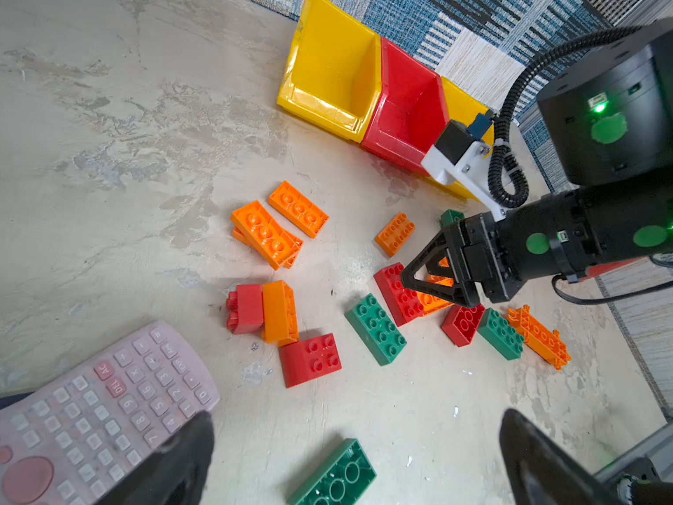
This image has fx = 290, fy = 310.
Would you need to subtract from the pink calculator seen at [75, 419]'s x-coordinate to reach the centre's x?
Answer: No.
Consider two statements: the upside-down green brick seen at [332, 485] is to the right of the pink calculator seen at [75, 419], and the upside-down green brick seen at [332, 485] is to the left of the pink calculator seen at [75, 419]. Which statement holds, the second claim or the first claim?
Answer: The first claim.
